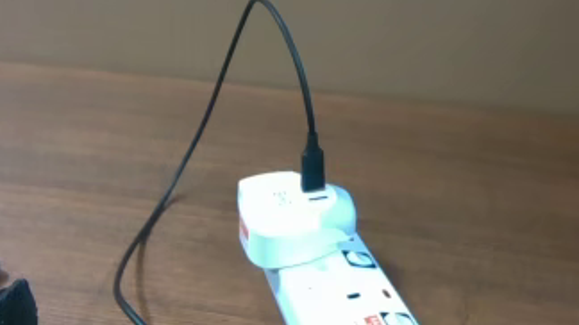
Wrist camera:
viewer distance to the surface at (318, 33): 61.6cm
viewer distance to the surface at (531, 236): 43.1cm
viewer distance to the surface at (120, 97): 61.0cm
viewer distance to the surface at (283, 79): 65.0cm
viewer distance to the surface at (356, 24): 60.4cm
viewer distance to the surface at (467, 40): 59.5cm
